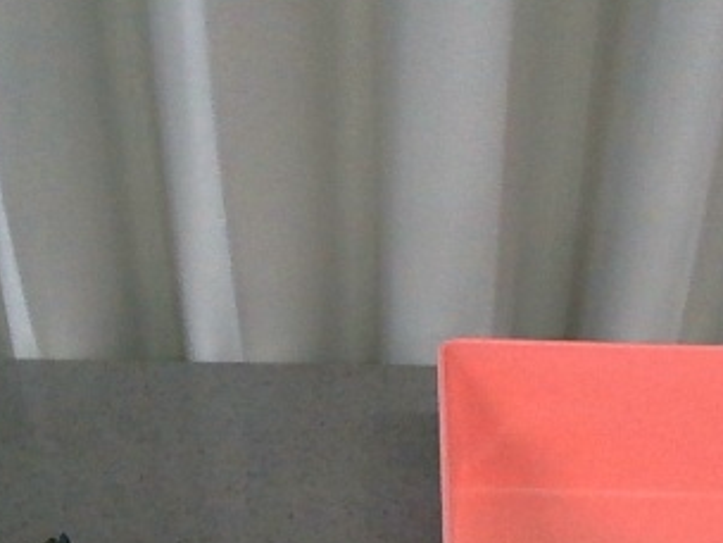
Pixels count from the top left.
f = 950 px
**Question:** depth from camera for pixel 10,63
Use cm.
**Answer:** ~64.6 centimetres

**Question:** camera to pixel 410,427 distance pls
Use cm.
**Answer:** ~66.3 centimetres

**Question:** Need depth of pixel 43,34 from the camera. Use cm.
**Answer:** ~65.2 centimetres

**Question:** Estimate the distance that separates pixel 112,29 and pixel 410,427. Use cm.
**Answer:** ~34.3 centimetres

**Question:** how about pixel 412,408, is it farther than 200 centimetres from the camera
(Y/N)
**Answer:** N

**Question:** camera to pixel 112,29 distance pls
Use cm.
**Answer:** ~67.1 centimetres

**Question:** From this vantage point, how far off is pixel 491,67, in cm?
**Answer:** ~63.2 centimetres

